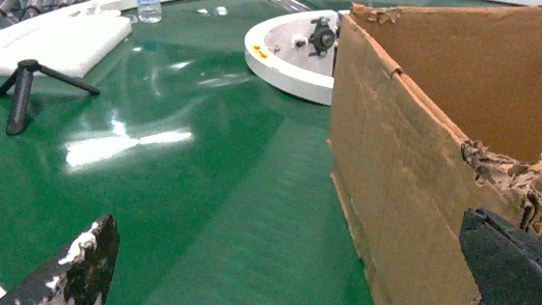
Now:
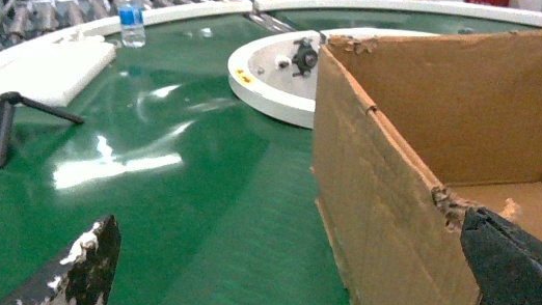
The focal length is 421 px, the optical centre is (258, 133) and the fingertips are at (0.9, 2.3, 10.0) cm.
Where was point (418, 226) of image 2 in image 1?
[444, 184]
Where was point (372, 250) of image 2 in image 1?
[391, 216]
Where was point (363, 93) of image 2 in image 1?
[388, 57]
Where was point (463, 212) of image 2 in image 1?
[494, 166]
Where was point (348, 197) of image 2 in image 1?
[367, 165]
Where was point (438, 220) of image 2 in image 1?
[467, 175]
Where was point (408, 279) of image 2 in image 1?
[430, 240]
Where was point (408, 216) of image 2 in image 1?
[433, 175]
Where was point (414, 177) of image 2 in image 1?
[442, 134]
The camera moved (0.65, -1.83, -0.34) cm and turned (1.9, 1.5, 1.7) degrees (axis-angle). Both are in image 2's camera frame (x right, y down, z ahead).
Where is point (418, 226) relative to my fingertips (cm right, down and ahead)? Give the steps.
In image 1: (444, 184)
Lens distortion: small
With the camera's turn undone = (444, 184) rotated by (-1.9, -1.5, -1.7) degrees = (433, 192)
Disparity in y = 192 - 226 = -34 px
Pixels from centre = 192 - 133 = 59 px
Depth = (focal length · move down - pixels from centre · move ahead) / disparity = (421 · (-1.83) - 59 · (-0.34)) / (-34) = (-770.43 - (-20.06)) / (-34) = -750.37 / (-34) = 22.1 cm
Right of the camera = (x - centre x) · depth / focal length = (418 - 258) · 22.1 / 421 = 8.4 cm
Down from the camera = (y - centre y) · depth / focal length = (226 - 133) · 22.1 / 421 = 4.9 cm
Offset = (right, down, depth) - fingertips = (8.4, 4.9, 22.1) - (0.9, 2.3, 10.0) = (7.5, 2.6, 12.1) cm
If I closed now, would that point be between the fingertips? no
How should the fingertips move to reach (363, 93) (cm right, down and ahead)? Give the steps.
In image 1: (388, 57)
Lens distortion: small
With the camera's turn undone = (388, 57) rotated by (-1.9, -1.5, -1.7) degrees = (373, 68)
Disparity in y = 68 - 93 = -25 px
Pixels from centre = 68 - 133 = -65 px
Depth = (focal length · move down - pixels from centre · move ahead) / disparity = (421 · (-1.83) - (-65) · (-0.34)) / (-25) = (-770.43 - 22.1) / (-25) = -792.53 / (-25) = 31.7 cm
Right of the camera = (x - centre x) · depth / focal length = (363 - 258) · 31.7 / 421 = 7.9 cm
Down from the camera = (y - centre y) · depth / focal length = (93 - 133) · 31.7 / 421 = -3.0 cm
Offset = (right, down, depth) - fingertips = (7.9, -3.0, 31.7) - (0.9, 2.3, 10.0) = (7.0, -5.3, 21.7) cm
If I closed now, would that point be between the fingertips? no
